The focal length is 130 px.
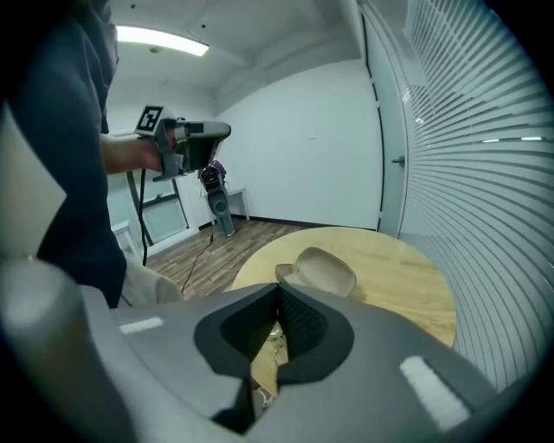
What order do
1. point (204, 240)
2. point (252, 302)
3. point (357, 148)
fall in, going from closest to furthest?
point (252, 302), point (357, 148), point (204, 240)

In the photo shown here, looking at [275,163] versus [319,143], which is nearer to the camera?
[319,143]

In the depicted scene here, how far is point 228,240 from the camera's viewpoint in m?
2.157

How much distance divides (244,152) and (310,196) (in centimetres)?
157.2

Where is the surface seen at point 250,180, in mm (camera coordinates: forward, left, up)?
(2538, 568, 808)

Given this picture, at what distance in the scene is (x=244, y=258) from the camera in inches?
64.49

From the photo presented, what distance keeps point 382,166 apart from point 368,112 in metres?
0.672

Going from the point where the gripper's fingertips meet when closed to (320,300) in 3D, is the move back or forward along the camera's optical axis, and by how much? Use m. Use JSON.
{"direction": "back", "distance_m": 0.035}

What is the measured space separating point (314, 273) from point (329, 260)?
51 mm

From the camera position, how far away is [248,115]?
1.990 metres

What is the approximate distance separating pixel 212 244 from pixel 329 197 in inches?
79.49

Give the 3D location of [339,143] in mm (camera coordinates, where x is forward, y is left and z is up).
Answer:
(1430, -773, 982)

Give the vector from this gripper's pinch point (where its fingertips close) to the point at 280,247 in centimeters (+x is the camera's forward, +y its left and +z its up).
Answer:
(36.9, -1.2, -4.9)

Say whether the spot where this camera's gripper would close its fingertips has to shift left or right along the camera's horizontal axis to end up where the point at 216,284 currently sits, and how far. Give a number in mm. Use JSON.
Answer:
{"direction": "left", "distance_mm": 648}

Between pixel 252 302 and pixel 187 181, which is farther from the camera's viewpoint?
pixel 187 181

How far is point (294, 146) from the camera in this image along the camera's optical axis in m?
1.786

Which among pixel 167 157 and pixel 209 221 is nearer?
pixel 167 157

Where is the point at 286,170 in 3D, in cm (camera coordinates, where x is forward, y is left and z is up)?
(201.7, -11.7, 81.1)

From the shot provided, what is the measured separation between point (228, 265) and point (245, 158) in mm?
1990

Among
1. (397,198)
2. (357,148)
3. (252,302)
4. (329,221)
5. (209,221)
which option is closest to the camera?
(252,302)

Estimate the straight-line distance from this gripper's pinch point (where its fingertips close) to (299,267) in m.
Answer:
0.251

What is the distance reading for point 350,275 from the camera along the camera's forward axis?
247mm

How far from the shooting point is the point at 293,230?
7.180 ft

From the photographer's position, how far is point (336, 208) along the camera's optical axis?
5.846 feet

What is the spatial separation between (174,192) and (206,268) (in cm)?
208.8

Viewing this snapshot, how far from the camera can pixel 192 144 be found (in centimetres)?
21.1

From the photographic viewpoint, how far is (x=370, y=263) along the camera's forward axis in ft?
1.060
